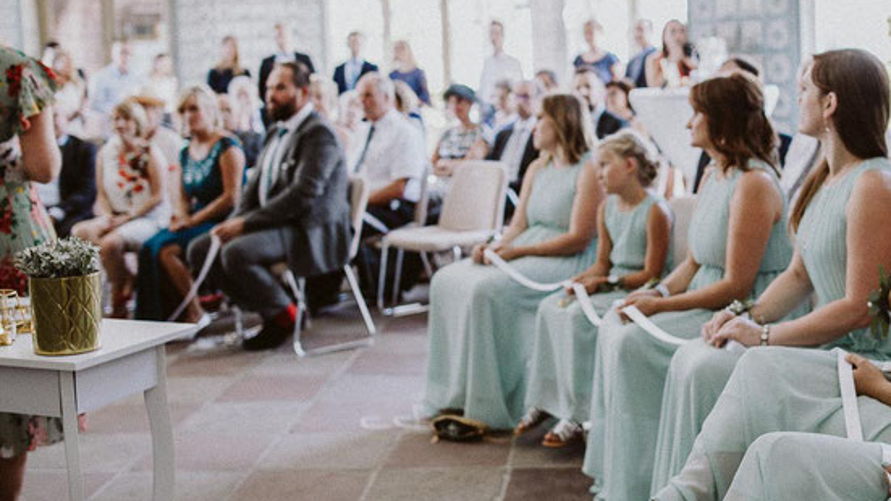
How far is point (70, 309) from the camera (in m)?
2.44
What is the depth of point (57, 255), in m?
2.47
